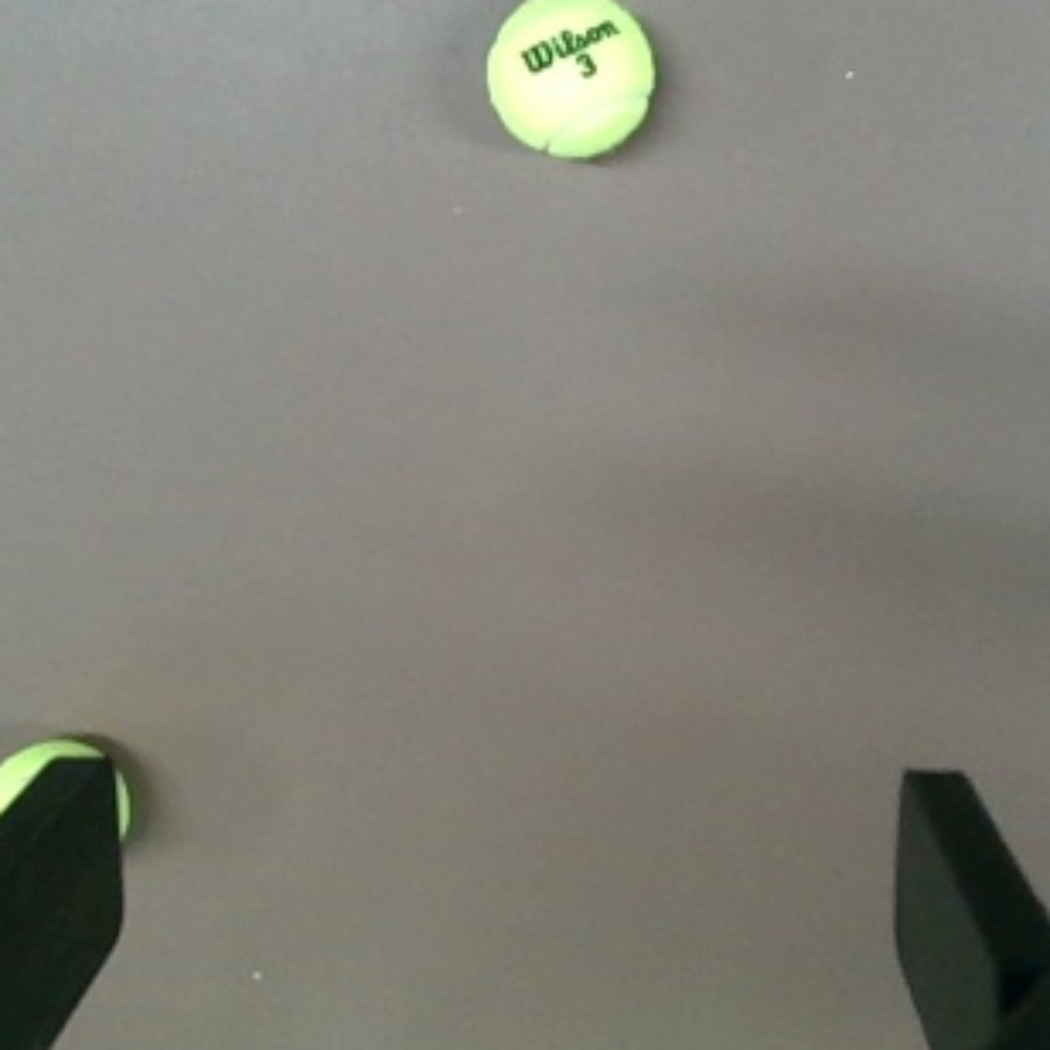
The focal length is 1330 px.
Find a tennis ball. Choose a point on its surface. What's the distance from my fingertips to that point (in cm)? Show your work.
Where the fingertips would meet: at (510, 845), depth ≈ 16.4 cm
Tennis ball: at (571, 73), depth ≈ 52.8 cm
Forward = object depth - fingertip depth = 52.8 - 16.4 = 36.4 cm
Right of the fingertips ≈ 0.1 cm
Down from the fingertips ≈ -17.1 cm
Straight-line distance = √(forward² + right² + down²) = √(36.4² + 0.1² + (-17.1)²) = 40.2 cm
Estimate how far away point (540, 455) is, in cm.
62.0
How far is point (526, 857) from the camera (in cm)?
65.7
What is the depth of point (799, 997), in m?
0.67
